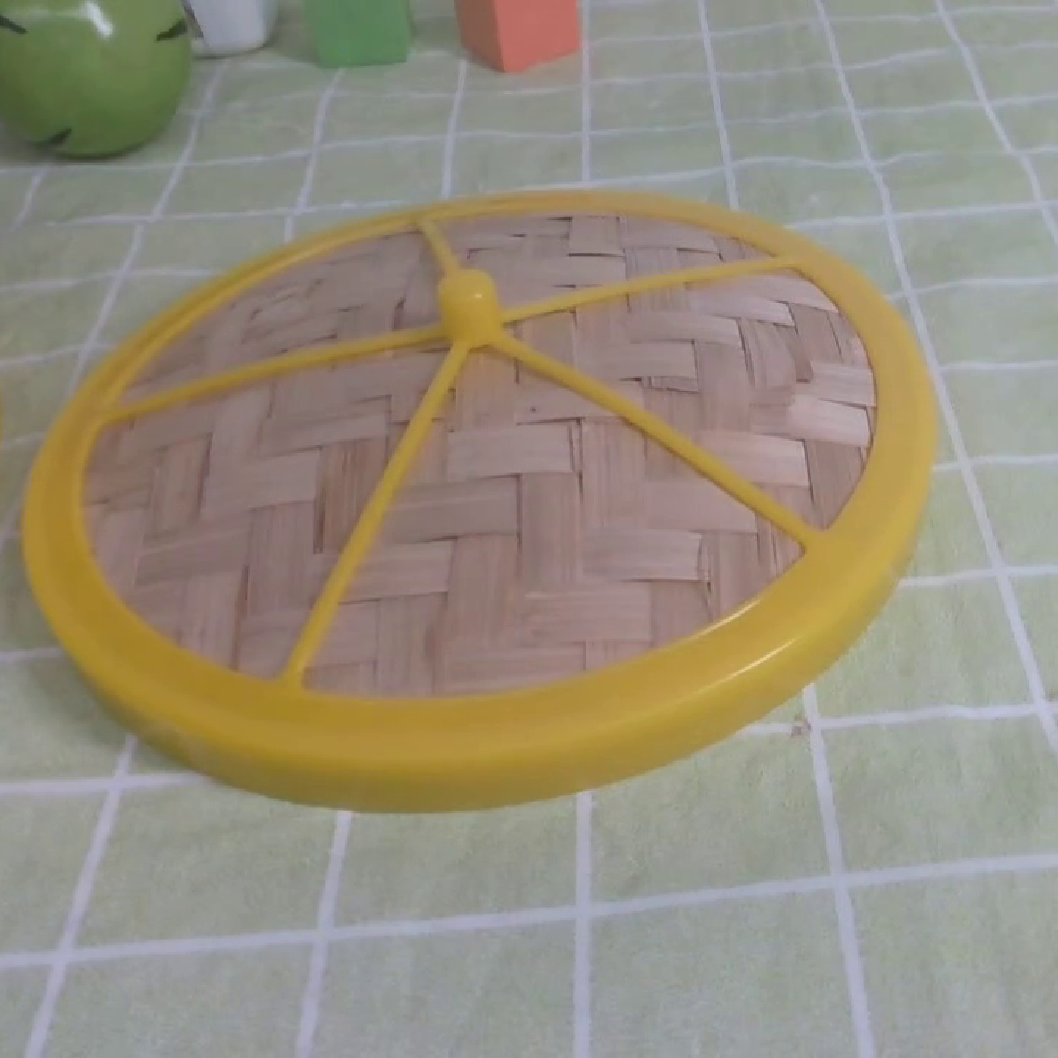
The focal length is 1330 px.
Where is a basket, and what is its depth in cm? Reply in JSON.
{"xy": [479, 497], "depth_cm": 29.8}
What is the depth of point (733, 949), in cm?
24.7
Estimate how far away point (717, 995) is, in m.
0.241
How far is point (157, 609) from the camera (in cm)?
28.6
